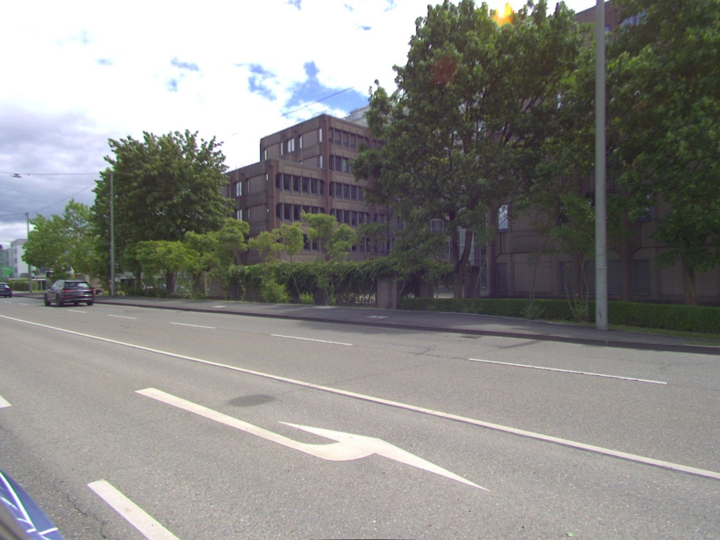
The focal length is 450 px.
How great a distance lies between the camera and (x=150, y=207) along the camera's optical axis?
39.9 meters

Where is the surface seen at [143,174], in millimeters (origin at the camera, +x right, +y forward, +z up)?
(-17537, 36751, 7496)

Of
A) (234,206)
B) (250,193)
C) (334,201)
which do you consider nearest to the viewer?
(234,206)

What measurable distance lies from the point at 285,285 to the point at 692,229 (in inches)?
755

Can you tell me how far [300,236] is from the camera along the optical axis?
23509 millimetres

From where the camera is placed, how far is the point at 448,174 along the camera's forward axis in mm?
16551

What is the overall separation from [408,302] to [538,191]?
7.99 meters

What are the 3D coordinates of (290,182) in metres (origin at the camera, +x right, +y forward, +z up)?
(-7.30, 47.10, 8.85)

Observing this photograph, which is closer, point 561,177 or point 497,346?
point 497,346

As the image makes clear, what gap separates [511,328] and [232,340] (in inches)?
288

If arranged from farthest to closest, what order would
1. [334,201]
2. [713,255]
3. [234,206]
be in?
1. [334,201]
2. [234,206]
3. [713,255]

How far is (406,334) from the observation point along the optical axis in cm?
1234

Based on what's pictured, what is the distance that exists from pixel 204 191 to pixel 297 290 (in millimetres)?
20878

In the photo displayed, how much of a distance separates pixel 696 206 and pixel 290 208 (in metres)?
39.5

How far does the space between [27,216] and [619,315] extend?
68.5 m

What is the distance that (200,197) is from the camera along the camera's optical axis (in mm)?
38655

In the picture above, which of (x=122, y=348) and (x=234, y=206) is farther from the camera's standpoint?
(x=234, y=206)

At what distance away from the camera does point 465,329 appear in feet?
39.4

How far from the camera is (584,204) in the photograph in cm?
1548

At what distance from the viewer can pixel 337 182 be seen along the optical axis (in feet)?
169

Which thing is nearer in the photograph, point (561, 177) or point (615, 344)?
point (615, 344)

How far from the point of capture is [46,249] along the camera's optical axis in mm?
50716

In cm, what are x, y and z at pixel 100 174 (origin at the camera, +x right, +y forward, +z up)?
(-2585, 4514, 925)
